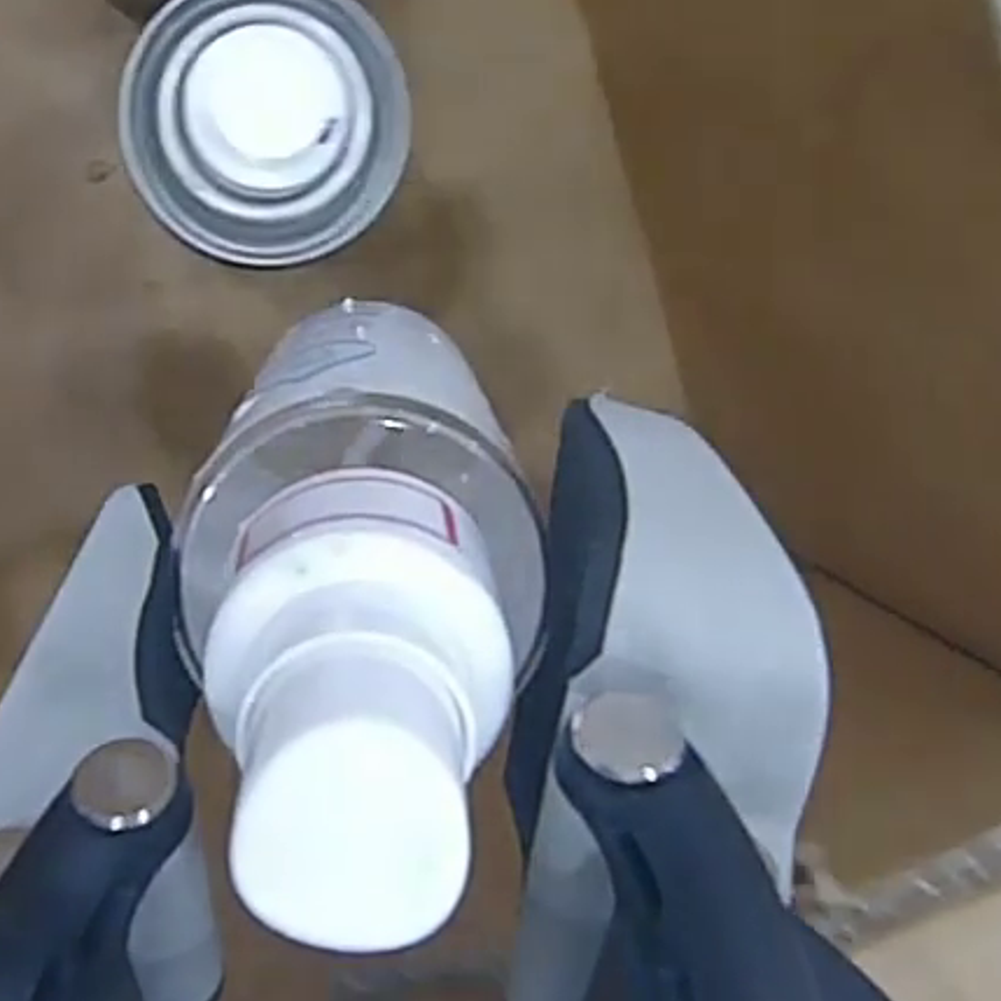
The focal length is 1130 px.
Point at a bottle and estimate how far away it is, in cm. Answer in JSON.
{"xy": [374, 621], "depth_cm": 8.2}
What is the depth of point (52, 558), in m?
0.29
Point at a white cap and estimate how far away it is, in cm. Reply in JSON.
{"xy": [353, 817], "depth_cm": 7.2}
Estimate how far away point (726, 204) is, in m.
0.23
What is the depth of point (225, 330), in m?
0.28
